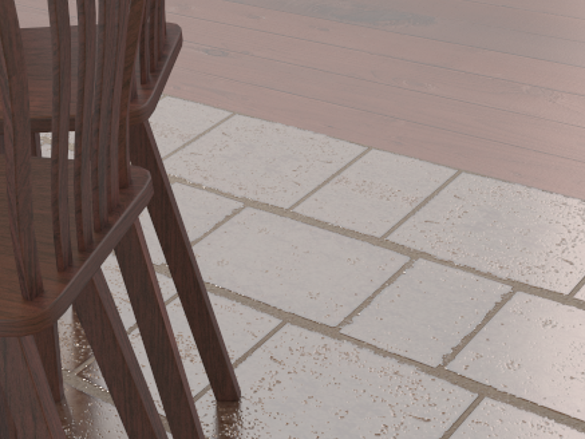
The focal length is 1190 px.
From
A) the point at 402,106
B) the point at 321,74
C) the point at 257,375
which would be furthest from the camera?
the point at 321,74

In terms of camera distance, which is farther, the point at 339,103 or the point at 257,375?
the point at 339,103

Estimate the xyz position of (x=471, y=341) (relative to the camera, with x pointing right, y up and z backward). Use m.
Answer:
(0.40, -0.27, -2.67)

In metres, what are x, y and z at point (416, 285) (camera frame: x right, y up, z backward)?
(0.30, -0.16, -2.88)

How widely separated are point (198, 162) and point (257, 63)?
72 centimetres

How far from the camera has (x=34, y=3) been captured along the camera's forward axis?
15.9 feet

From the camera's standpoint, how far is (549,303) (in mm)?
2771

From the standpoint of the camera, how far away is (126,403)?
1829mm

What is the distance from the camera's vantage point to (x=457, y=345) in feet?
8.73

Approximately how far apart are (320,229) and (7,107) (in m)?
1.94

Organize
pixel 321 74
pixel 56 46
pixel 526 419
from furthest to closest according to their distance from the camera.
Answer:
pixel 321 74, pixel 526 419, pixel 56 46

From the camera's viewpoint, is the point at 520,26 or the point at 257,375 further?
the point at 520,26

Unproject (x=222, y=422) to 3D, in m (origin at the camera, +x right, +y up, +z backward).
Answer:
(-0.15, -0.43, -2.51)

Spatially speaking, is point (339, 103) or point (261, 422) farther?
point (339, 103)

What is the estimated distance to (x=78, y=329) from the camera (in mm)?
2837

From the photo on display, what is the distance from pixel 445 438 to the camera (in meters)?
2.41

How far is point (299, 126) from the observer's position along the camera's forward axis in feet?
12.0

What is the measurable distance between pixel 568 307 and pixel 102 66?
1.64 meters

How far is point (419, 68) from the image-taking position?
395 cm

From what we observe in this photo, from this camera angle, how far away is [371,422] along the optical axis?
97.2 inches

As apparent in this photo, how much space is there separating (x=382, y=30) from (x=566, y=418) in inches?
84.4

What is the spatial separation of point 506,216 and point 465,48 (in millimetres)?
1108

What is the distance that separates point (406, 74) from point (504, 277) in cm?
123
